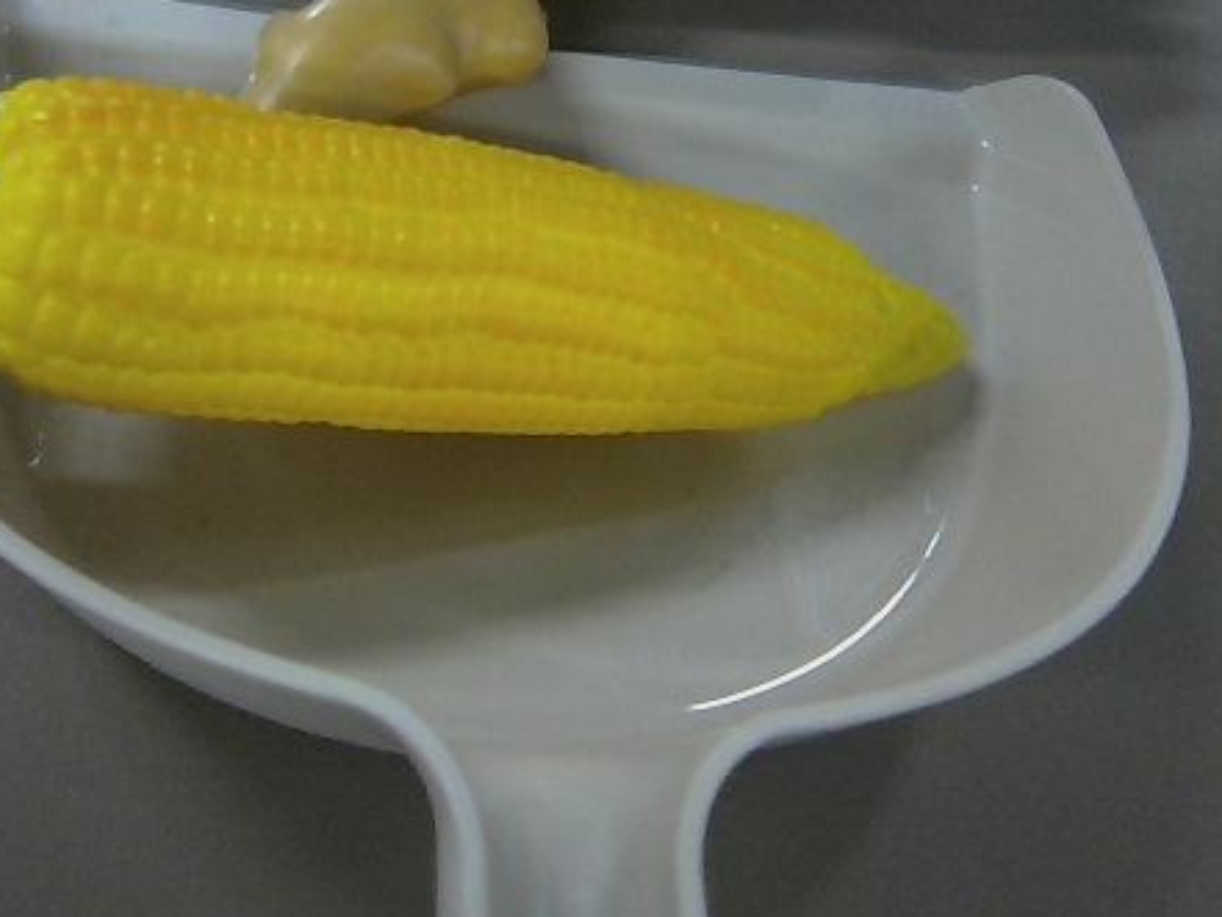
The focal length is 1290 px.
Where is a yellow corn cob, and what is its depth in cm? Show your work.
Location: (184, 253)
Edges: (335, 423), (370, 125)
Size in the image = √((370 − 335)² + (423 − 125)²) = 300 px
Real size ≈ 4.6 cm
Depth = focal length × real size ÷ size in the image = 1290 × 4.6 ÷ 300 = 19.8 cm
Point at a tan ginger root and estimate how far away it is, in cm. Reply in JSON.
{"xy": [430, 18], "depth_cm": 24.6}
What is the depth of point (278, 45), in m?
0.24
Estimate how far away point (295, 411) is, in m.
0.19
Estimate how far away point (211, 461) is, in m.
0.23
